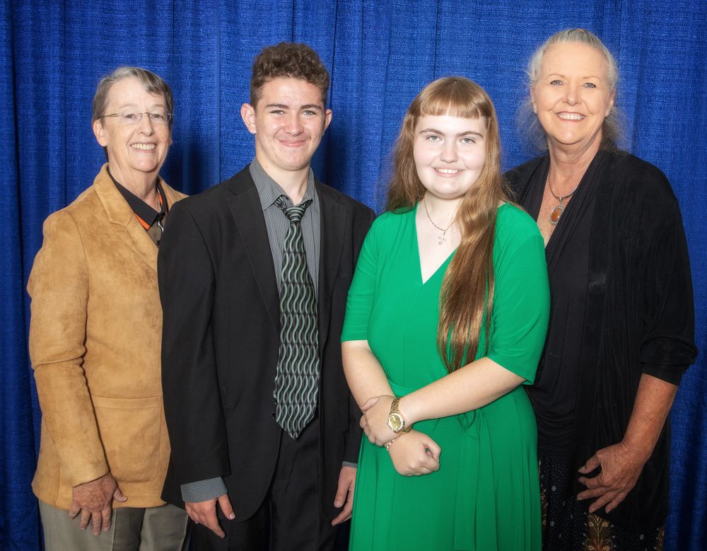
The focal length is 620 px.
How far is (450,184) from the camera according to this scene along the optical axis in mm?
1475

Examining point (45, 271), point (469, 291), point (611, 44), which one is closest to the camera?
point (469, 291)

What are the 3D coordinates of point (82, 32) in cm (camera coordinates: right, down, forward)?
(-108, -97, 248)

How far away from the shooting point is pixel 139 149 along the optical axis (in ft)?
5.94

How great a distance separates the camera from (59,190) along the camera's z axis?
2.54 m

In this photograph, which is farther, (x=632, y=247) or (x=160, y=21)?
(x=160, y=21)

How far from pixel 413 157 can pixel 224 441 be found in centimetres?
87

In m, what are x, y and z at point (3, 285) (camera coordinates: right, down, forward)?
(-1.43, 0.04, 2.55)

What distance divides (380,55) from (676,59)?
1158mm

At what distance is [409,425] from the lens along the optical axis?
1.43 meters

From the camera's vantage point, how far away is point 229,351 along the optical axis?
1.62 meters

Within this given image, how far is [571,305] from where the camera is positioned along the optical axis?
1693mm

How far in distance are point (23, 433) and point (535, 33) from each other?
2652 mm

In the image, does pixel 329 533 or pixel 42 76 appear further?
pixel 42 76

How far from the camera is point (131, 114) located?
1813mm

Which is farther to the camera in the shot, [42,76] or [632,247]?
[42,76]

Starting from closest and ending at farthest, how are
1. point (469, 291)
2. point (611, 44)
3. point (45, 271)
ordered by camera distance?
point (469, 291) → point (45, 271) → point (611, 44)

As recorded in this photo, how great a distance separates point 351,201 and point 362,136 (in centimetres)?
80

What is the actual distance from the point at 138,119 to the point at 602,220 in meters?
1.34

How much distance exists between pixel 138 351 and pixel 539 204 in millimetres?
1233

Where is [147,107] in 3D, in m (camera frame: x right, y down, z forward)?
(-0.60, -0.49, 1.82)

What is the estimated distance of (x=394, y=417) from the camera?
1428 mm

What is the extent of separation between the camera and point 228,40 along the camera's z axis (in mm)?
2480
